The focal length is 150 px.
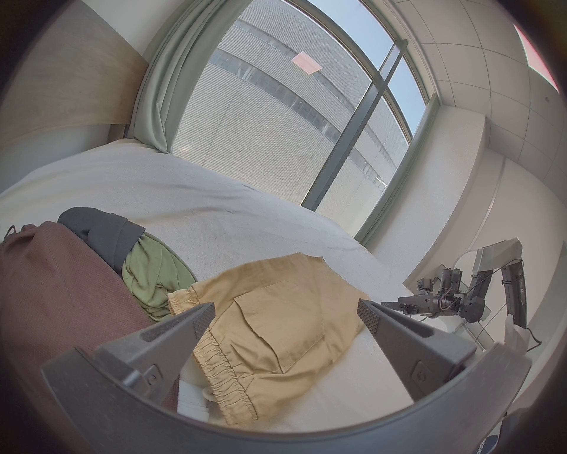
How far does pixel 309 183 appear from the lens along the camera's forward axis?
4.775 feet

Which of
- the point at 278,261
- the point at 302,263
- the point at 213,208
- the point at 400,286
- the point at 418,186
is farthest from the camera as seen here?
the point at 418,186

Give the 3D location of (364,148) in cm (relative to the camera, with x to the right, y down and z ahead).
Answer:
(86.0, -84.0, 138.3)

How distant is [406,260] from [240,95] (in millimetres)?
2330

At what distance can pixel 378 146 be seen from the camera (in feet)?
4.71

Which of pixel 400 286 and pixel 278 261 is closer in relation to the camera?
pixel 278 261

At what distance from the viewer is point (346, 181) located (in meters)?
1.50

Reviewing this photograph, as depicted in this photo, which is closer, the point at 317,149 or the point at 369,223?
the point at 317,149

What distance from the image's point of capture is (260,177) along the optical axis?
1225 millimetres

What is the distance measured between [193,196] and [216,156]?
70.5 cm

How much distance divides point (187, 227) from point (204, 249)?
0.08 meters

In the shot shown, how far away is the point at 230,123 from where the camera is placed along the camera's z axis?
2.974ft

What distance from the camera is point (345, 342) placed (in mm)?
229

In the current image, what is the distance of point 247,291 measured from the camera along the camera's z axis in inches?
8.69

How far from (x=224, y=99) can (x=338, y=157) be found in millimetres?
1053

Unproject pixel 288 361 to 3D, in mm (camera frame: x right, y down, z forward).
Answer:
(7, 161, 147)

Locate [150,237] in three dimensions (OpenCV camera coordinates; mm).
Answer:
(-231, 17, 212)

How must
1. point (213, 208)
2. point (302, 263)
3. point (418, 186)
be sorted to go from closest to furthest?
1. point (302, 263)
2. point (213, 208)
3. point (418, 186)

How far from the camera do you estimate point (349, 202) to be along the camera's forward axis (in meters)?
1.66

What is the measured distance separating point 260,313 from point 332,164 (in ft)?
4.67

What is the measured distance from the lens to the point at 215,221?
0.41 meters

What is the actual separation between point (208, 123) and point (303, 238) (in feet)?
3.21

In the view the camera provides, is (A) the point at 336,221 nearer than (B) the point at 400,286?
No
